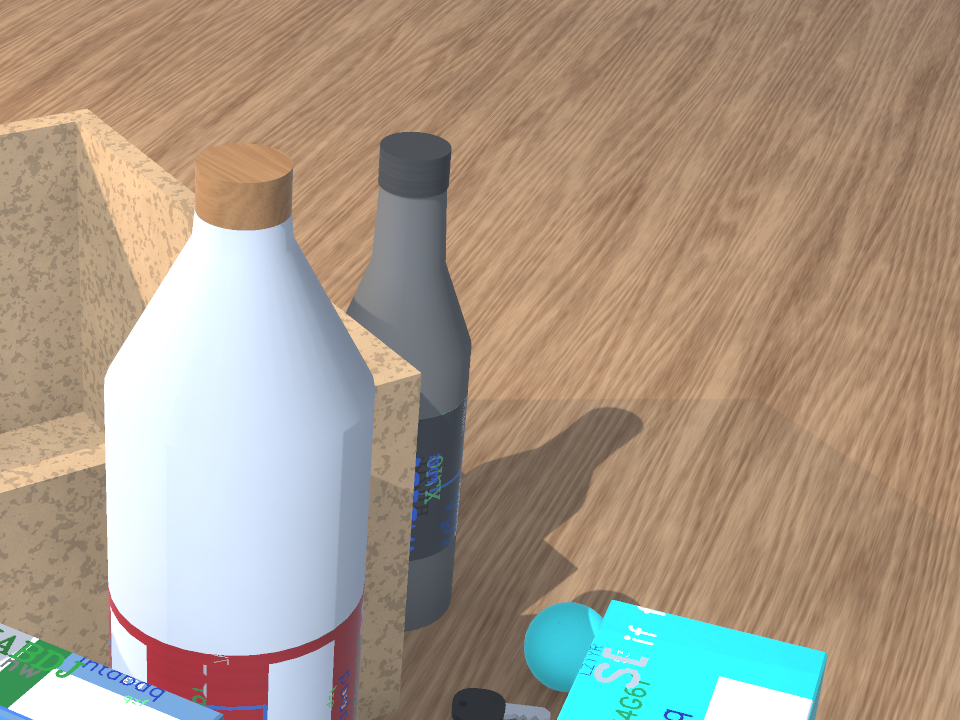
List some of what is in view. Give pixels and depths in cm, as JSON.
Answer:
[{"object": "key", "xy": [491, 707], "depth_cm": 87.7}, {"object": "bottle", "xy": [240, 466], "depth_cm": 61.8}]

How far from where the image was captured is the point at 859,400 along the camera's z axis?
1.15 meters

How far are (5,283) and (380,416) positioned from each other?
297 millimetres

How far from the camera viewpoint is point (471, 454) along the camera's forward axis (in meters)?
1.06

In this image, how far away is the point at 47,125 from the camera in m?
0.98

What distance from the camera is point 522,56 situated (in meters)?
1.59

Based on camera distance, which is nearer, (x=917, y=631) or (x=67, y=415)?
(x=917, y=631)

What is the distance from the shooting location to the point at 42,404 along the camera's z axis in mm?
1050

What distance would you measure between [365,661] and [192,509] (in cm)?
24.1

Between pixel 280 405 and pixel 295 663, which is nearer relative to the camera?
pixel 280 405

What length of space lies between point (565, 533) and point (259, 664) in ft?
1.21

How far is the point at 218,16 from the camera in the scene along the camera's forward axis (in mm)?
1616

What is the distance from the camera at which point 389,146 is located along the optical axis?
2.738 ft

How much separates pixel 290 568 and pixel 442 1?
1108 mm

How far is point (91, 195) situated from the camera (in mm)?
991

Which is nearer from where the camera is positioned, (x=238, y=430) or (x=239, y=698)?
(x=238, y=430)

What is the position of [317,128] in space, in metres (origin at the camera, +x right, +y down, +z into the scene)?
(-0.116, -0.166, 1.431)

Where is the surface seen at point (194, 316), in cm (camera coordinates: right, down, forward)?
(-8.8, -1.3, 61.7)
